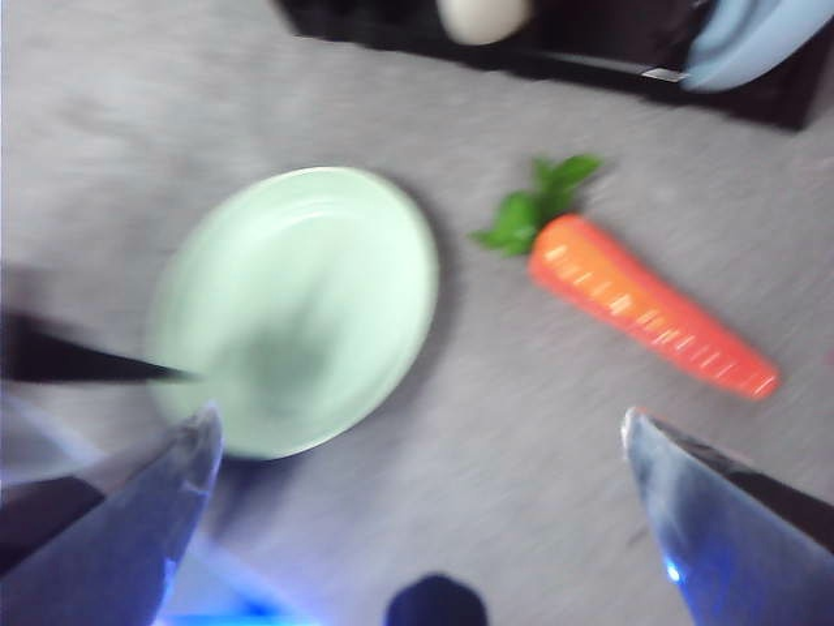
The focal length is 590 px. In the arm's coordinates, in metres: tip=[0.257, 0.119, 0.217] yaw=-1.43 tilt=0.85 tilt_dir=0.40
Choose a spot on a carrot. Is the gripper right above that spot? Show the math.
Carrot: at (645, 307)
Going straight down, the gripper lands at: (530, 519)
Error right in the picture ≈ 0.071 m
Error up in the picture ≈ 0.100 m
Picture right, in the arm's axes = (cos(yaw), sin(yaw)) = (cos(-1.43), sin(-1.43)) = (0.140, -0.990)
Picture up, in the arm's axes = (-sin(yaw), cos(yaw)) = (0.990, 0.140)
Move = error right * picture right + error up * picture up = 0.071 * (0.140, -0.990) + 0.100 * (0.990, 0.140) = (0.109, -0.056) m
New position = tip + move = (0.257, 0.119) + (0.109, -0.056) = (0.366, 0.063) m
Distance to move = sqrt(0.109^2 + (-0.056)^2) = 0.123 m
Lined up (within 0.02 m)? 0.123 >= 0.02, so no
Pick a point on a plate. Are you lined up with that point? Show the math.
Plate: at (300, 307)
Going straight down, the gripper lands at: (530, 519)
Error right in the picture ≈ -0.147 m
Error up in the picture ≈ 0.140 m
Picture right, in the arm's axes = (cos(yaw), sin(yaw)) = (cos(-1.43), sin(-1.43)) = (0.140, -0.990)
Picture up, in the arm's axes = (-sin(yaw), cos(yaw)) = (0.990, 0.140)
Move = error right * picture right + error up * picture up = -0.147 * (0.140, -0.990) + 0.140 * (0.990, 0.140) = (0.118, 0.165) m
New position = tip + move = (0.257, 0.119) + (0.118, 0.165) = (0.375, 0.284) m
Distance to move = sqrt(0.118^2 + 0.165^2) = 0.203 m
Lined up (within 0.02 m)? 0.203 >= 0.02, so no
